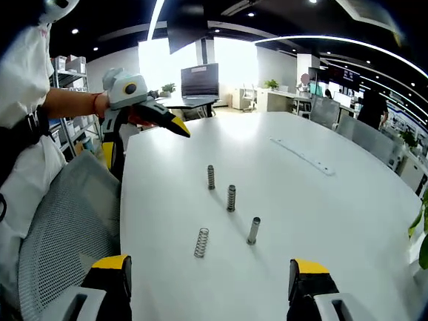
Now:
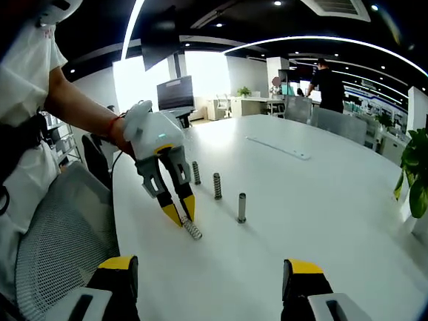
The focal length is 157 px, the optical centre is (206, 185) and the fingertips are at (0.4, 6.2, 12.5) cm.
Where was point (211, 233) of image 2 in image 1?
[218, 249]
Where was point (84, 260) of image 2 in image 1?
[87, 255]
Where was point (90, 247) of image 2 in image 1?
[95, 241]
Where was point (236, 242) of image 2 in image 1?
[243, 263]
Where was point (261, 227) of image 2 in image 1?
[270, 249]
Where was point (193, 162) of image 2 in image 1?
[209, 166]
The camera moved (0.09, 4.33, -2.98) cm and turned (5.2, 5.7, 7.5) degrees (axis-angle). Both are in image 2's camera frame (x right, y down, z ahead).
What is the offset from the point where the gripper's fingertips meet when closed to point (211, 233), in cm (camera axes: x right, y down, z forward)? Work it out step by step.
Same point in image 1: (218, 249)
Lens distortion: too large to triangulate
Depth by eye ≈ 26.3 cm
Right of the camera ≈ 0.8 cm
Down from the camera ≈ 8.2 cm
From the fingertips = (right, down, depth) − fingertips = (0.8, 8.2, 26.3) − (0.4, 6.2, 12.5) = (0.4, 2.0, 13.8) cm
Would the fingertips close on that exact spot? no
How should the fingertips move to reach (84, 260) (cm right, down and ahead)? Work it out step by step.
Same point in image 1: (87, 255)
Lens distortion: too large to triangulate
Depth by eye ≈ 17.8 cm
Right of the camera ≈ -20.3 cm
Down from the camera ≈ 12.4 cm
From the fingertips = (right, down, depth) − fingertips = (-20.3, 12.4, 17.8) − (0.4, 6.2, 12.5) = (-20.7, 6.2, 5.3) cm
Would the fingertips close on that exact spot? no
